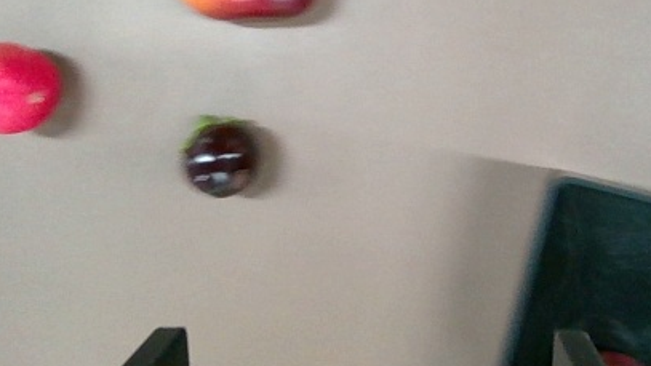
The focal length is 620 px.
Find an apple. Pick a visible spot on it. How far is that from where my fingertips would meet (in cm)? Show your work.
Where the fingertips would meet: at (370, 362), depth ≈ 16.4 cm
Apple: at (0, 85), depth ≈ 48.6 cm
Forward = object depth − fingertip depth = 48.6 − 16.4 = 32.2 cm
Right of the fingertips ≈ -31.3 cm
Down from the fingertips ≈ -9.6 cm
Straight-line distance = √(forward² + right² + down²) = √(32.2² + (-31.3)² + (-9.6)²) = 45.9 cm
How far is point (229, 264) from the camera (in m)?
0.537
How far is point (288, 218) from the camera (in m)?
0.525
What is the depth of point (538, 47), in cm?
48.2
